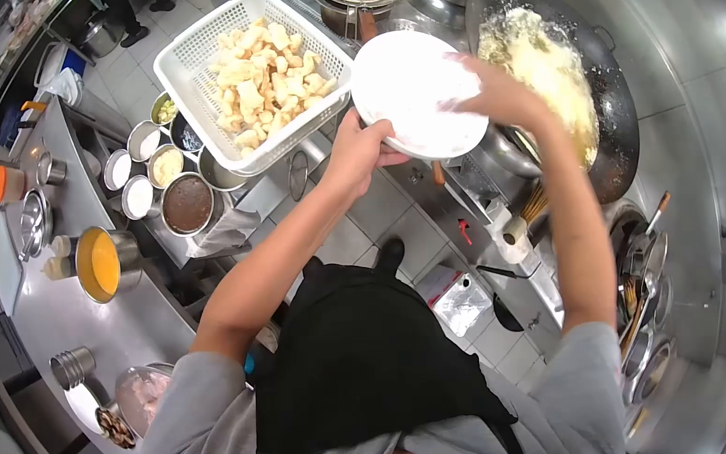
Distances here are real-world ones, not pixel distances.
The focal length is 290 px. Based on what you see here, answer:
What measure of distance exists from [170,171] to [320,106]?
19.27 inches

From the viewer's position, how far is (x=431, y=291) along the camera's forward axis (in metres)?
1.365

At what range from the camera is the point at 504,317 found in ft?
4.601

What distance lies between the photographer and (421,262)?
1.578 meters

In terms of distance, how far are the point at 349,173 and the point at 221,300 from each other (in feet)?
0.722

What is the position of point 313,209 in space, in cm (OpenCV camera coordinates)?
(-5.7, -2.1, 32.8)

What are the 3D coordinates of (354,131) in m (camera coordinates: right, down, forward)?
(-0.011, -0.119, 0.347)

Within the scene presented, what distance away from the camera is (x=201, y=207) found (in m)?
0.627

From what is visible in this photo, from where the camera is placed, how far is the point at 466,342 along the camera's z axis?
5.251 ft

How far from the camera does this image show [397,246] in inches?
62.26

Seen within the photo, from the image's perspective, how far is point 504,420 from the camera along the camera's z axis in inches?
7.59

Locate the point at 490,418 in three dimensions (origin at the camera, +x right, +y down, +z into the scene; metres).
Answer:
(0.113, 0.167, 0.192)

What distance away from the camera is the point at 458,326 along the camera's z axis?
1254 millimetres

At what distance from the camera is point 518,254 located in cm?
81.6

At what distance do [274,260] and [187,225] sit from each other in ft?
1.456
